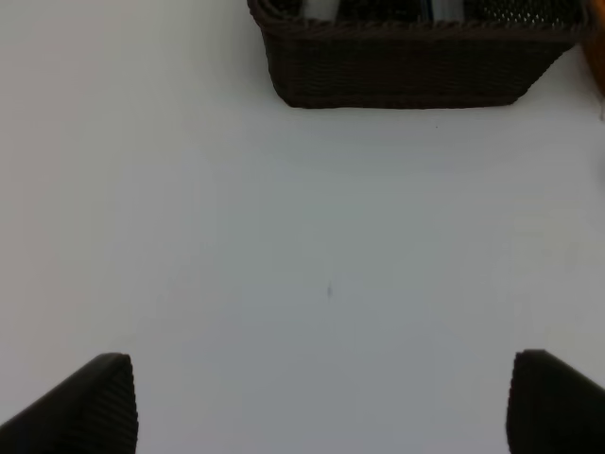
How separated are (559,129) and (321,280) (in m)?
0.306

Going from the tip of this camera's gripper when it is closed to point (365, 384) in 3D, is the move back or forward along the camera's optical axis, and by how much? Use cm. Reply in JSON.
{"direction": "forward", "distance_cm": 24.8}

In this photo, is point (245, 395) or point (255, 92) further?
point (255, 92)

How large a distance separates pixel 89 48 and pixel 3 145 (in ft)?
0.463

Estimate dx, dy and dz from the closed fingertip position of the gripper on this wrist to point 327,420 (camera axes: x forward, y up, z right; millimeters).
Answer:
(231, -87, 9)

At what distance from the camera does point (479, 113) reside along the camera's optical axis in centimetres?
56.2

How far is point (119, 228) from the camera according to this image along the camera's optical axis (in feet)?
1.390

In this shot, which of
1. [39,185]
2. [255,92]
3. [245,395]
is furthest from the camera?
[255,92]

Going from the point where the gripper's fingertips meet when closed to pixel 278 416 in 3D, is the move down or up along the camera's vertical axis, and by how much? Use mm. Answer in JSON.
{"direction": "down", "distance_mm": 83}

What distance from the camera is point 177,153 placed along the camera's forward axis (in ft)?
1.569

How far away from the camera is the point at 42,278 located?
39.0cm

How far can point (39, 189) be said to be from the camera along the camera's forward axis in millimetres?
437

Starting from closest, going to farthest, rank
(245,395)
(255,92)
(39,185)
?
(245,395) → (39,185) → (255,92)

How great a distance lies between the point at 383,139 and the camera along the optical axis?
1.710 ft

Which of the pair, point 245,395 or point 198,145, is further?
point 198,145

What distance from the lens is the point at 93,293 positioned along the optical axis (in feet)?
1.273

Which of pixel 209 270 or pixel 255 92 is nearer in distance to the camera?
pixel 209 270

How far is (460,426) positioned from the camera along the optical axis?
0.363 meters

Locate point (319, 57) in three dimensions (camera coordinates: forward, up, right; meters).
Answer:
(0.458, 0.138, 0.009)

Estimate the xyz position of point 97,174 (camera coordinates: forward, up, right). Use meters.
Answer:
(0.454, 0.044, -0.165)

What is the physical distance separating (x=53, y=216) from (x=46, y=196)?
0.021 metres

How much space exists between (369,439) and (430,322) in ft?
0.322

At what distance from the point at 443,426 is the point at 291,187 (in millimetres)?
216

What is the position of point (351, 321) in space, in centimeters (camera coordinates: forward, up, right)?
(40.0, -6.3, 3.0)

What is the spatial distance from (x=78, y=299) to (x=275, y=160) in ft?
0.635

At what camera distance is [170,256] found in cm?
41.4

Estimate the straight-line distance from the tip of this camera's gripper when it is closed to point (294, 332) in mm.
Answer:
269
